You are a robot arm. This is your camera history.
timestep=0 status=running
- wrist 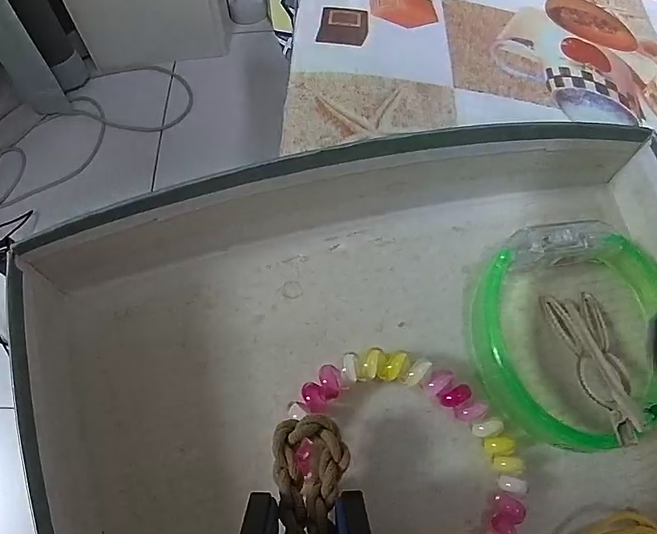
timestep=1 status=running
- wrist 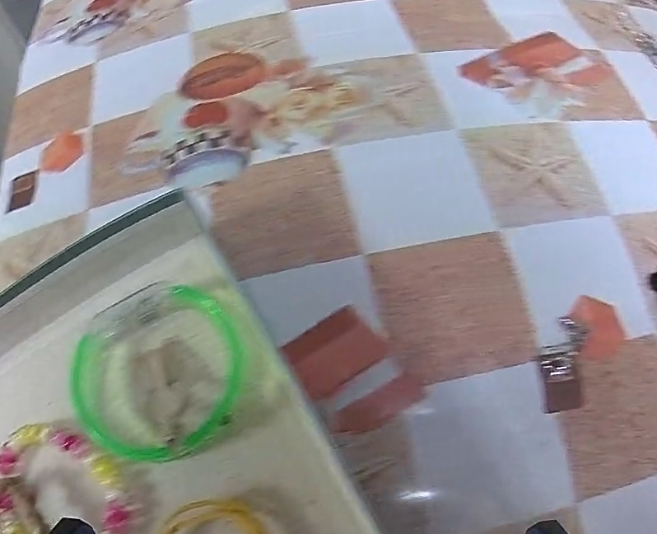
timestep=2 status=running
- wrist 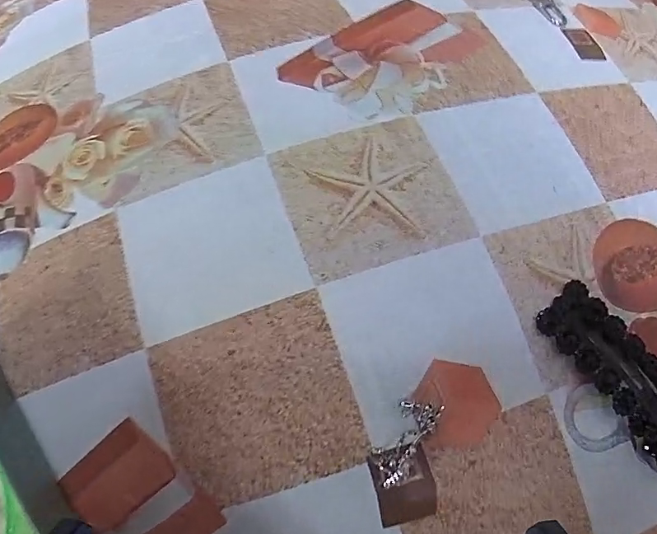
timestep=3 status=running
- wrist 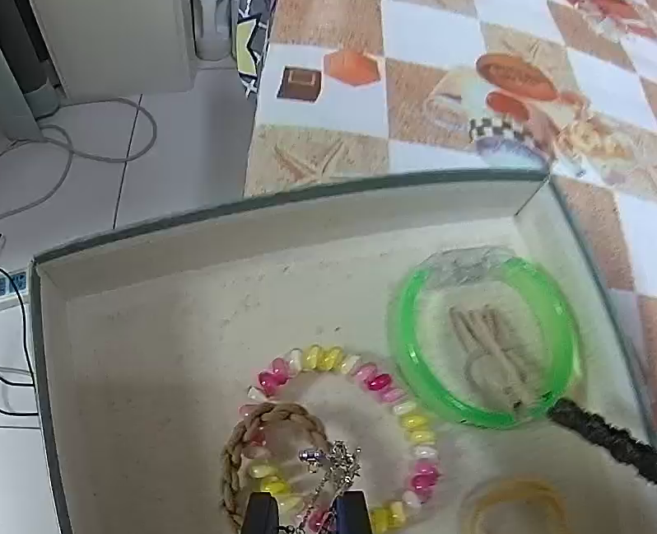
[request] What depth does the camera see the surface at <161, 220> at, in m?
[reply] 0.173 metres
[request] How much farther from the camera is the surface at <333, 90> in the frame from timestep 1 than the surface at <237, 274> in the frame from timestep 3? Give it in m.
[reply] 0.079 metres
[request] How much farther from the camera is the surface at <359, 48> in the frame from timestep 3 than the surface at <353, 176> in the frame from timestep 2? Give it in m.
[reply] 0.073 metres
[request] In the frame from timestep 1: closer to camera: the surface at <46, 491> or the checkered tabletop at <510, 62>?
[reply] the surface at <46, 491>
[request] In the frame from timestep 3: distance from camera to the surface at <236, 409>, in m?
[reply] 0.178 metres
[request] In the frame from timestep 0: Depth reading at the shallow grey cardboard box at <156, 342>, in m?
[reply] 0.150 metres
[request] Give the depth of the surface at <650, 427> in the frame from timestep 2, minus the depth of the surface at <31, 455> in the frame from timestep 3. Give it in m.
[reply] -0.504 metres
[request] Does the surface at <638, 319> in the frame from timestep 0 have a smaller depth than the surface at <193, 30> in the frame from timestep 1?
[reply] yes
